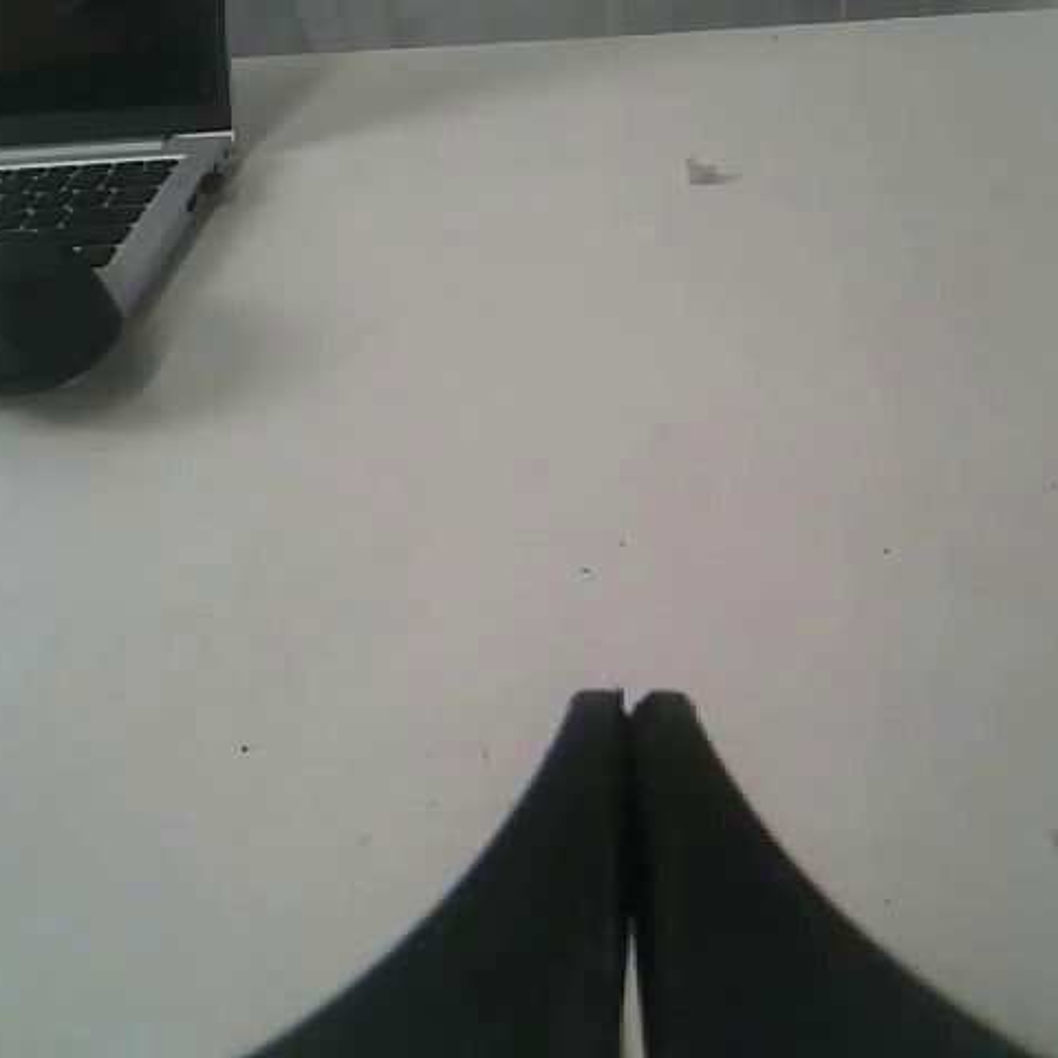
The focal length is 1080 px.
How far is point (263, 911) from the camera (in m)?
0.243
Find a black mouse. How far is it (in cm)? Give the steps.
Location: (25, 318)
Endpoints: (9, 242), (30, 391)
Span in pixels = √((30 - 9)² + (391 - 242)²) = 150 px
True span ≈ 5.0 cm
Depth = focal length · true span / span in pixels = 1080 · 5.0 / 150 = 36.0 cm
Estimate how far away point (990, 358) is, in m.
0.395
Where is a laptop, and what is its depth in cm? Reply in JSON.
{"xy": [73, 120], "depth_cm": 53.4}
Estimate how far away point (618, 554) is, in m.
0.325
